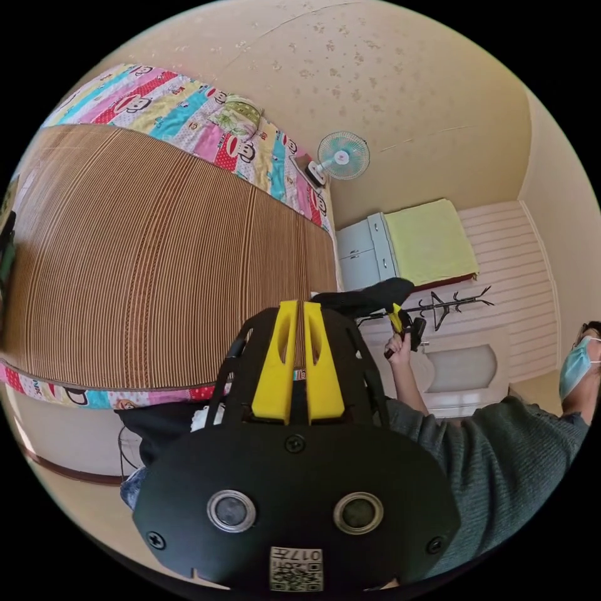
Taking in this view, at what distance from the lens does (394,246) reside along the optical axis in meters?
1.873

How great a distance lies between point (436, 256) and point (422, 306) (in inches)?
23.29

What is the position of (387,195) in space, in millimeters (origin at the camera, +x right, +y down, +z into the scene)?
(962, -1261, 1637)

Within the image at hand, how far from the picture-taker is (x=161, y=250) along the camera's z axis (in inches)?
15.21

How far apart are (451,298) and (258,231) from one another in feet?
7.046

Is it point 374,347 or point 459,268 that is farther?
point 374,347

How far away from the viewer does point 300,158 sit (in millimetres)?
1074

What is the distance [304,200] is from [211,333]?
3.097 feet

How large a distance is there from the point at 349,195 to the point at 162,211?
73.10 inches

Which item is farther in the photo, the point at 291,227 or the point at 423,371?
the point at 423,371

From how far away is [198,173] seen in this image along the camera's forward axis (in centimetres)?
47.6

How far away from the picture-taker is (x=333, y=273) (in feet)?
3.436

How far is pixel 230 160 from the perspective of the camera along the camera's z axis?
1.947 ft

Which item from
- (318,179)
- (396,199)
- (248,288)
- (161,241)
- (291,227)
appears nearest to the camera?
(161,241)

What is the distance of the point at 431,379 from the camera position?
1726 millimetres

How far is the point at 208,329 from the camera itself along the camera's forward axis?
1.554ft

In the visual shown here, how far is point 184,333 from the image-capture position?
41.9 centimetres

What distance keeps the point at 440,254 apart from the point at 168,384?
2.397 metres

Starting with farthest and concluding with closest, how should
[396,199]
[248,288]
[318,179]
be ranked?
1. [396,199]
2. [318,179]
3. [248,288]

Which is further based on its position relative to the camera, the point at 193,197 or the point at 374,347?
the point at 374,347

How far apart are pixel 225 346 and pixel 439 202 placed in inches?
101.40

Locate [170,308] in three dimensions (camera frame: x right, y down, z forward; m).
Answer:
(-0.360, 0.009, 0.398)

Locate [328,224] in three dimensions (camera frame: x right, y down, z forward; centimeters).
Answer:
(17.9, -57.5, 116.3)
